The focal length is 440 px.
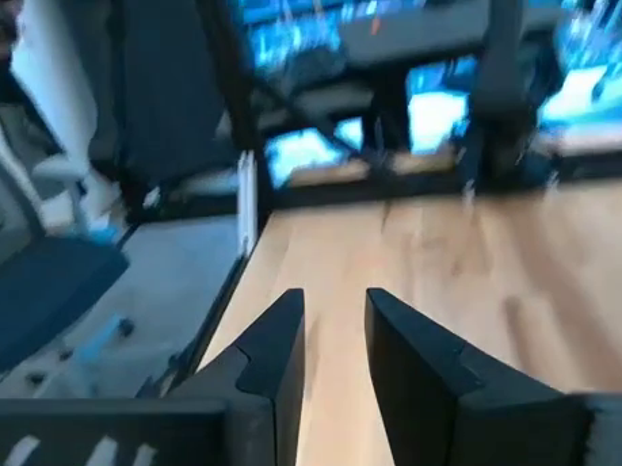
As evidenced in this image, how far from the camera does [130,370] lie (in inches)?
68.04

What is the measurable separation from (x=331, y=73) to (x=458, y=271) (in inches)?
29.10

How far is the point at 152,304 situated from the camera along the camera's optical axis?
84.33 inches

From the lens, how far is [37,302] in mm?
1290

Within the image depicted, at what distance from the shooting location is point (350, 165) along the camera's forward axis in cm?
81.9

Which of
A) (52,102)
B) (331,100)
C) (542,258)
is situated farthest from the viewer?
(52,102)

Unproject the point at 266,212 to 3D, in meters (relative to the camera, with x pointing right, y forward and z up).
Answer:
(-0.075, 0.736, 0.035)

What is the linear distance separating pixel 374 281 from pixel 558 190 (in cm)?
30.5

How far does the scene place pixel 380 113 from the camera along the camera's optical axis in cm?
99.3

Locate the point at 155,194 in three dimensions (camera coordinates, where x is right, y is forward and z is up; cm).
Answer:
(-29.1, 81.2, 7.2)

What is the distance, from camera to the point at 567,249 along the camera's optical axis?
20.19 inches

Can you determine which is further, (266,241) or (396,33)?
(396,33)

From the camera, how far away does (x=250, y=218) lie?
26.51 inches

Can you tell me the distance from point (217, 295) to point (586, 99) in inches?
127.75

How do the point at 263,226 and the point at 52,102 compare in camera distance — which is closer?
the point at 263,226

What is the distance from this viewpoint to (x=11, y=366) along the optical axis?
3.851 feet

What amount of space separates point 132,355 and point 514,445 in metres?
1.884

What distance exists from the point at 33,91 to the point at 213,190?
8.717 ft

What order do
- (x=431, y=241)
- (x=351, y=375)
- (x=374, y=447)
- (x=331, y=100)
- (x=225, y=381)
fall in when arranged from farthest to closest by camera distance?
(x=331, y=100) → (x=431, y=241) → (x=351, y=375) → (x=374, y=447) → (x=225, y=381)

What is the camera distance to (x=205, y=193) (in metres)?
0.816

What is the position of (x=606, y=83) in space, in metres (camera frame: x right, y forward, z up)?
(2.017, 3.033, 1.025)

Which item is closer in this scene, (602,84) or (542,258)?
(542,258)

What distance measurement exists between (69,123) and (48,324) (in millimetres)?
2246
